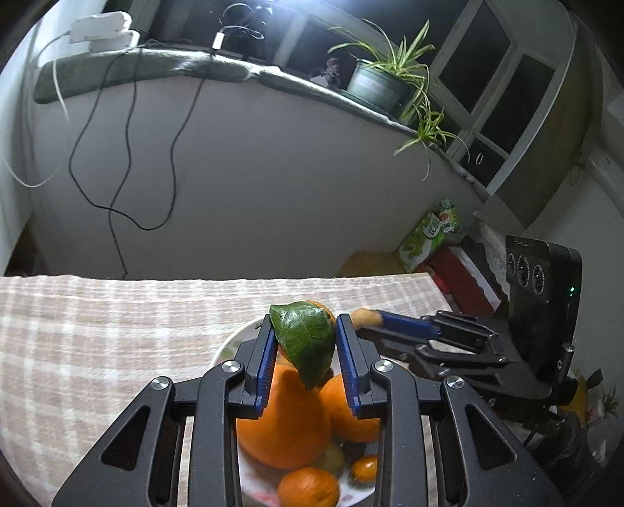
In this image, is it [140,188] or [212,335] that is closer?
[212,335]

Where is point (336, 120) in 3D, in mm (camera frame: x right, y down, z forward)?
(59, -281, 426)

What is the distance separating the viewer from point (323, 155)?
48.4cm

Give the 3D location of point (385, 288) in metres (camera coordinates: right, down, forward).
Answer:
(0.118, 0.044, 0.350)

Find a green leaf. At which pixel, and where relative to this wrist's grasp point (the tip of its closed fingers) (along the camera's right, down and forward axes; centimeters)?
[305, 337], offset (-0.1, 0.1, -2.5)

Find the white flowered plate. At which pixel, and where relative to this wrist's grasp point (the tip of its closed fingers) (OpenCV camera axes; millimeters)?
(230, 345), offset (-59, 30, 37)

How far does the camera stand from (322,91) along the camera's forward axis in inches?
14.60

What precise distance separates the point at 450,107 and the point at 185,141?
5.828 feet

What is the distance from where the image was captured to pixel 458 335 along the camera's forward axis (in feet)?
0.53

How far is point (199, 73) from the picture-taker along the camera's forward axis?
26.1cm

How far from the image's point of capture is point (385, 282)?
36.2 cm

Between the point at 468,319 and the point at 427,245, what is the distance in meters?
0.70

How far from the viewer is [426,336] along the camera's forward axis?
0.549 feet

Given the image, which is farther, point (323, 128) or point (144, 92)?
point (323, 128)

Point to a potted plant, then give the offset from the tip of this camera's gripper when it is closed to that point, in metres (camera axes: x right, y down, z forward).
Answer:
(382, 81), offset (0.173, -0.447, 0.293)

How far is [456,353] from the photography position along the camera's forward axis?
4.68 inches

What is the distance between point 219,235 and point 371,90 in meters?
0.51

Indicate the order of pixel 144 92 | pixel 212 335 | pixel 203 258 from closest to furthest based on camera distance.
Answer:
1. pixel 212 335
2. pixel 144 92
3. pixel 203 258

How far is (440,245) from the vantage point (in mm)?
779

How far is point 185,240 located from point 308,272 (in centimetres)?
42.2
